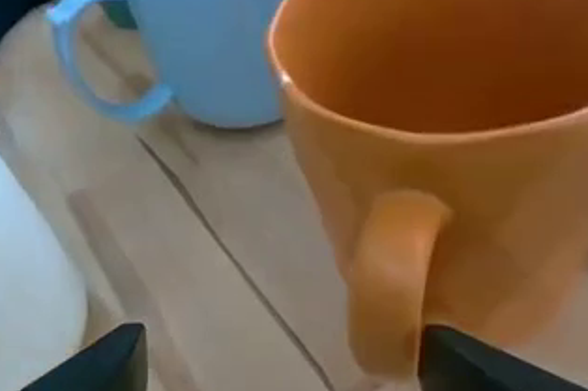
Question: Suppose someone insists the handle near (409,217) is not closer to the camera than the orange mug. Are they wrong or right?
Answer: Wrong

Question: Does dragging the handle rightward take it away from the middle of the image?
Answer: Yes

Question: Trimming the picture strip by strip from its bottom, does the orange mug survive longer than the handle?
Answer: Yes

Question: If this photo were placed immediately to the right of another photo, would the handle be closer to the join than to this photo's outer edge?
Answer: No

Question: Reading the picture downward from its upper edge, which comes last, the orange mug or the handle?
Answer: The handle

